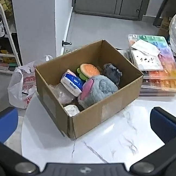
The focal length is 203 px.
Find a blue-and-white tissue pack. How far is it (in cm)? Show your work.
Pixel: (72, 83)
Opposite edges: (63, 74), (81, 91)
Apparent span = √((81 - 63)² + (91 - 74)²) = 25 px
True span ≈ 5.7 cm
Depth = focal length · true span / apparent span = 203 · 5.7 / 25 = 46.3 cm
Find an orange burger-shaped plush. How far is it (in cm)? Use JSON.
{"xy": [88, 71], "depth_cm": 51.8}
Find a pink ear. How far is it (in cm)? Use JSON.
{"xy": [86, 88], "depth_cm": 45.1}
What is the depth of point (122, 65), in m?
0.504
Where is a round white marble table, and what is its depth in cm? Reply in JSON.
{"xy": [114, 145], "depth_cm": 42.8}
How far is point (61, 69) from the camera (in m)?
0.503
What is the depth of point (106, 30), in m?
1.961
